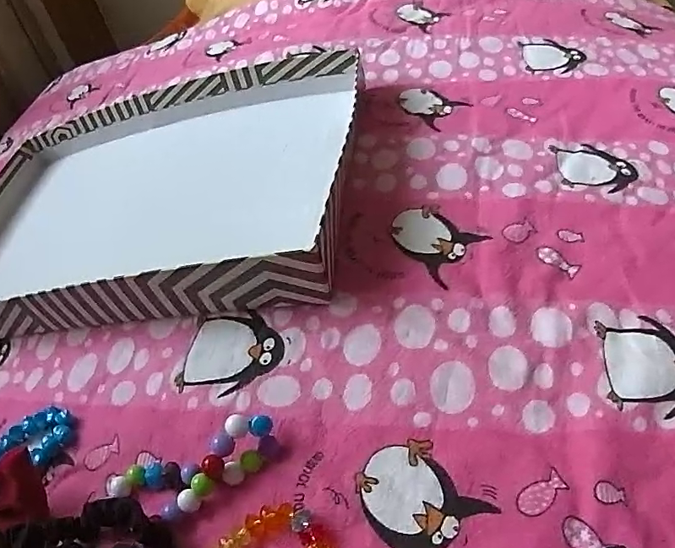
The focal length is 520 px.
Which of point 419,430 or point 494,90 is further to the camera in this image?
point 494,90

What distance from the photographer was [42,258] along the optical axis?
340 mm

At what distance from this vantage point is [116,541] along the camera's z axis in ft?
0.59

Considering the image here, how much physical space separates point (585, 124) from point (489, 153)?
0.08 metres

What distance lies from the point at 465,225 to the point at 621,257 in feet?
0.27

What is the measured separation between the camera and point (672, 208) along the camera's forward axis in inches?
9.86

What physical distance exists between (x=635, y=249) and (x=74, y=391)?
29.9 centimetres

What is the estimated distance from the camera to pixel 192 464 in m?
0.20

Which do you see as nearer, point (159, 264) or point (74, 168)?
point (159, 264)

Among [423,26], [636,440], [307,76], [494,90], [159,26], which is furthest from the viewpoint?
[159,26]

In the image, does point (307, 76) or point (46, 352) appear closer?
point (46, 352)

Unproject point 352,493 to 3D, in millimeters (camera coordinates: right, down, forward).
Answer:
(5, 80, 179)

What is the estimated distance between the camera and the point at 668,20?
1.296 ft

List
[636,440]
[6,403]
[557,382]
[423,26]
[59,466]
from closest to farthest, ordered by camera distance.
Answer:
1. [636,440]
2. [557,382]
3. [59,466]
4. [6,403]
5. [423,26]

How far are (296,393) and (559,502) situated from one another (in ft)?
0.38

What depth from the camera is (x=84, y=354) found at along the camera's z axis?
0.26 meters

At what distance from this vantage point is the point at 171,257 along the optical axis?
0.30m

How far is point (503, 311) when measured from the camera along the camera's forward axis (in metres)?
0.22

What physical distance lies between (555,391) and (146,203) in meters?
0.29

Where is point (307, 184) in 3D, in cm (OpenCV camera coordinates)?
(-1.9, -5.5, 31.7)

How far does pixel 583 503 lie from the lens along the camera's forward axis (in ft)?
0.51

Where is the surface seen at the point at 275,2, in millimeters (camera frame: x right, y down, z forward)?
(-65, -290, 493)

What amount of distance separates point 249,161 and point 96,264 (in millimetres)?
122
